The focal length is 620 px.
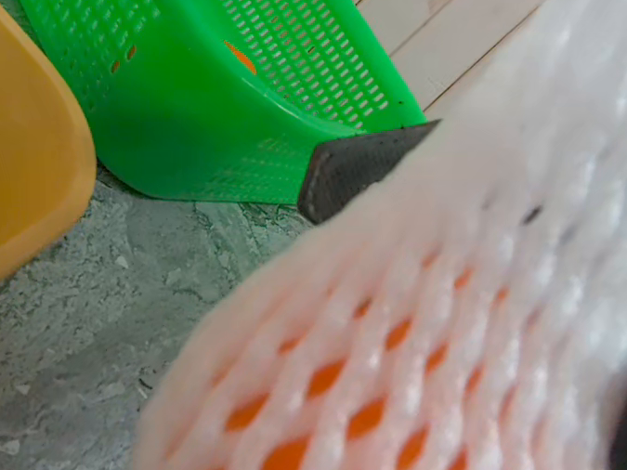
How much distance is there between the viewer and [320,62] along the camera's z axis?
1.558ft

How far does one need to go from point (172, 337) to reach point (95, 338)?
0.037 meters

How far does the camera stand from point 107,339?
256mm

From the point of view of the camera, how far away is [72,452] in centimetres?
21.9

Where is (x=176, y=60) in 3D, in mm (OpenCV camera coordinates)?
(-54, -67, 257)

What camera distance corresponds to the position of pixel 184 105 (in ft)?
0.877

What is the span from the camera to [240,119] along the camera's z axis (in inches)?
10.52

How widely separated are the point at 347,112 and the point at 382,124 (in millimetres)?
29

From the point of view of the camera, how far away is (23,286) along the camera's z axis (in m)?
0.241

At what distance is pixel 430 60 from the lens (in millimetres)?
652

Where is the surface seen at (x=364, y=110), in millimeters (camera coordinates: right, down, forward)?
(40, -88, 459)

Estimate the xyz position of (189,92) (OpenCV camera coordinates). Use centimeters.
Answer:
(-5.0, -5.6, 26.3)

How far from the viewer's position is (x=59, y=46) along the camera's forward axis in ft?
0.997

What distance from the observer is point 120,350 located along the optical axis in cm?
25.6

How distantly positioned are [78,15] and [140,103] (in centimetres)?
5.3
